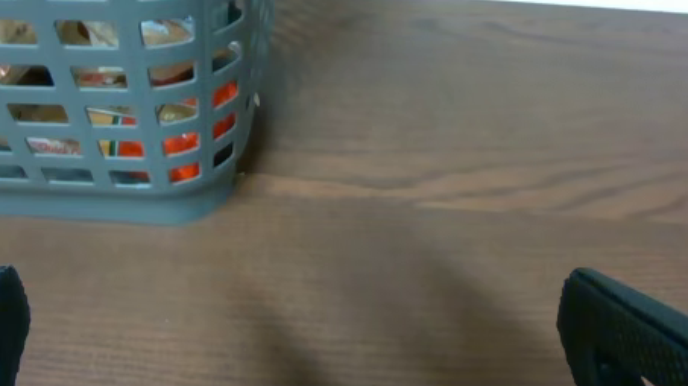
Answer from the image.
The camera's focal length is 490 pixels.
Question: For this frame, decide whether the end effector is aligned with the orange-red pack near 179,139 to within 4 centimetres.
Answer: No

Question: Would a 10 centimetres advance of the TCP along its approach vector fall short of the orange-red pack near 179,139?
Answer: Yes

